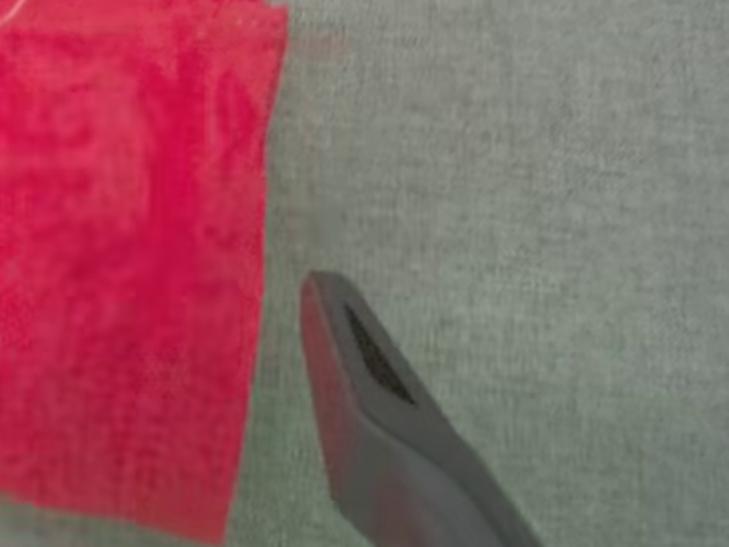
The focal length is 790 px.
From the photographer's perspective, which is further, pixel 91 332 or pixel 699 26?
pixel 699 26

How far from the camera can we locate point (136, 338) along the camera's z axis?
139mm

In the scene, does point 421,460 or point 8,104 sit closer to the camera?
point 421,460

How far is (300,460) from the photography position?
14.9cm

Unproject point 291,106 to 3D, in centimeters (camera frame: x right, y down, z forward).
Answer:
(-1.4, -3.3, 15.8)

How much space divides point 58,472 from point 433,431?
8.2 cm

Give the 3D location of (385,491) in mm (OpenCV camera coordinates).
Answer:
(1, 22, 86)

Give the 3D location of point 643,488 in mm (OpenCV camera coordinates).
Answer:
(46, 36, 160)

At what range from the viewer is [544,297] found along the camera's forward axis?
0.530 ft

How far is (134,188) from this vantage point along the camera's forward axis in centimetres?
14.0

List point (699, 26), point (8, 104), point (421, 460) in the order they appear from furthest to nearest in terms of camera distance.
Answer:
point (699, 26) → point (8, 104) → point (421, 460)

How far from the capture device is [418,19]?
0.168 meters

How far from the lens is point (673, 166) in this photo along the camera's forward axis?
0.172 m

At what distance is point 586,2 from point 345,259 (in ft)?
0.249

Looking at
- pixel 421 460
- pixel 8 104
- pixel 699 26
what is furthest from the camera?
pixel 699 26

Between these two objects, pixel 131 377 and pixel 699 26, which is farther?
pixel 699 26

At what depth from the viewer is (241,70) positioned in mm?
147

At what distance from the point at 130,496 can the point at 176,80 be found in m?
0.076

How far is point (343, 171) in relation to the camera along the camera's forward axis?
158 millimetres

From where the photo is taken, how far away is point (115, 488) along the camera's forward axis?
0.464 ft

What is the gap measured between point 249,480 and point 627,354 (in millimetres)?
72

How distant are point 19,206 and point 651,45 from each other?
131mm

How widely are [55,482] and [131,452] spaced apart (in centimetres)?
1.5
